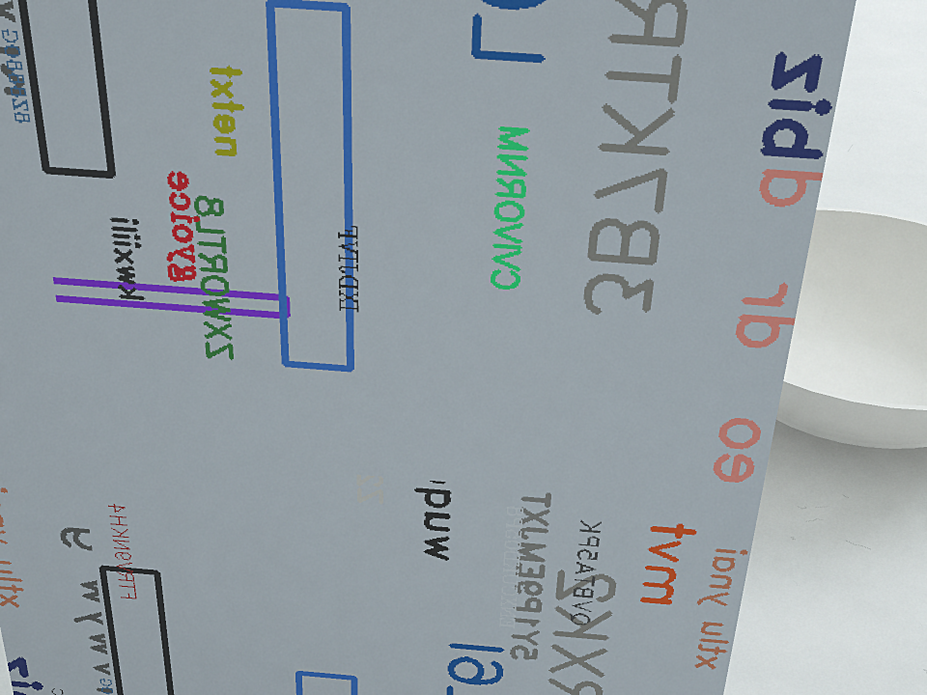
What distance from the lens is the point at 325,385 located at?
30.8cm

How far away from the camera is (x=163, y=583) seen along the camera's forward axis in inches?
13.58

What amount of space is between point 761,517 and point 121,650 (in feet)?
0.896

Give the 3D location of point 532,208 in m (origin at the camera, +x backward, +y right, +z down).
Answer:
(-0.280, 0.014, -0.028)

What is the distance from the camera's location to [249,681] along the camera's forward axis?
1.184 feet

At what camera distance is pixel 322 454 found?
319 millimetres

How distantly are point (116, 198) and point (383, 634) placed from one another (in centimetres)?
13.2

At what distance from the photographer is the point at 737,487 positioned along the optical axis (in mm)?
313

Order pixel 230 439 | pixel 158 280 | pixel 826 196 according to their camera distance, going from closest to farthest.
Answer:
1. pixel 158 280
2. pixel 230 439
3. pixel 826 196

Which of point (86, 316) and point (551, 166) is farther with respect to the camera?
point (86, 316)

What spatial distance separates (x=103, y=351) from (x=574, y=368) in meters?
0.106

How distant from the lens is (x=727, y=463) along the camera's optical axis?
1.017 ft

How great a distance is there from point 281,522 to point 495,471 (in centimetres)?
5.5

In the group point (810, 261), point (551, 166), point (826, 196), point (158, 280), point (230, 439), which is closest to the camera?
point (551, 166)

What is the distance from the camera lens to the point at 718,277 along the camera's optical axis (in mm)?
285

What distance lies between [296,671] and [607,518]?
0.096m

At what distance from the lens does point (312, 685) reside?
360 mm

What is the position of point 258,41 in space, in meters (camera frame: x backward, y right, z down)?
(-0.266, -0.040, -0.060)

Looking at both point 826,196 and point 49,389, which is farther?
point 826,196

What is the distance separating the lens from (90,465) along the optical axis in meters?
0.327

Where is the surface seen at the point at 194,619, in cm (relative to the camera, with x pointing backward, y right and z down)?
(-35.1, -6.9, 7.0)

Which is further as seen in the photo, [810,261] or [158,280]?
[810,261]
